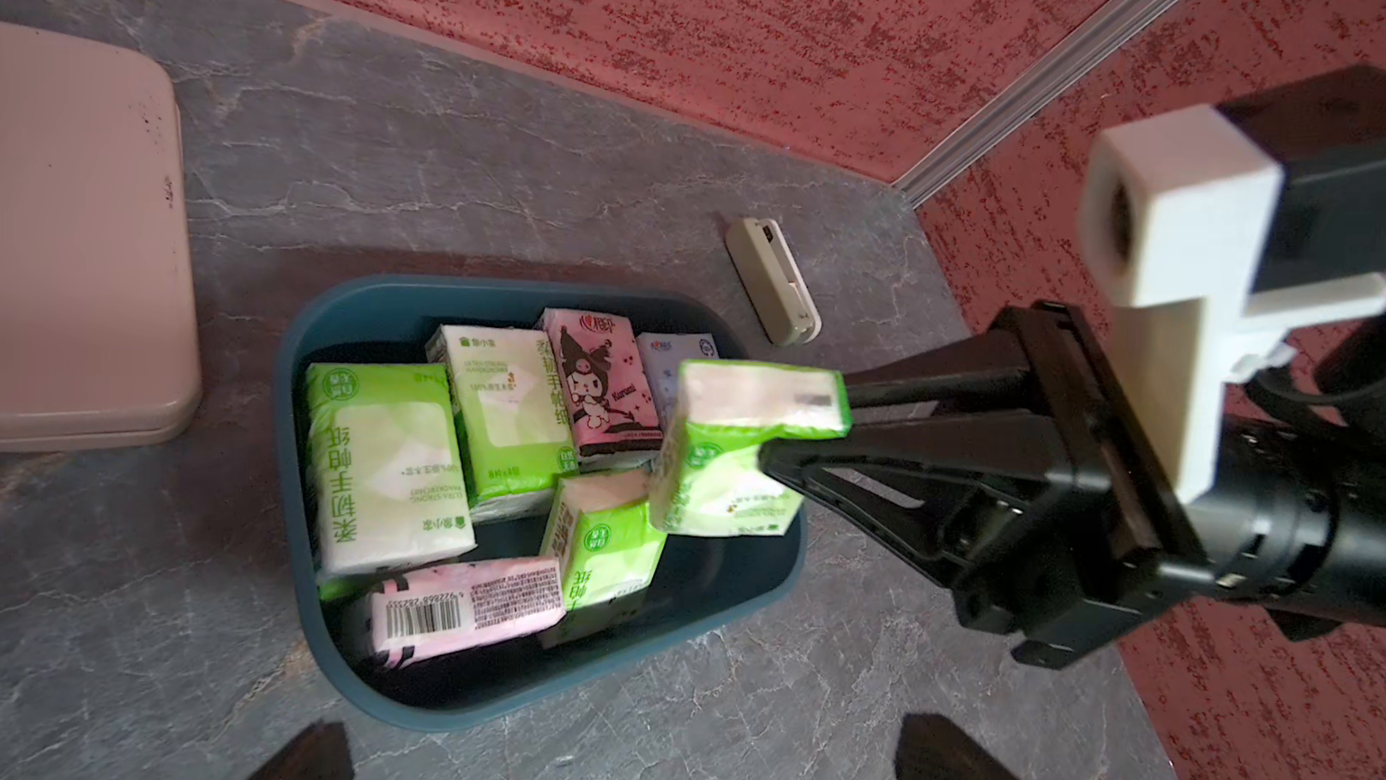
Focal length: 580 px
[request] Check which of the pink packet located at column 594, row 347 and the green packet located at column 744, row 404 is farther from the camera.
[reply] pink packet
[request] Where along the depth axis is the dark teal storage box, counting from the camera in cm? Round it. Digits only.
[reply] 24
[request] Say how far the pink case located at column 63, row 350 is from the green packet located at column 744, row 404. I need it in cm. Round it. Digits only.
[reply] 23
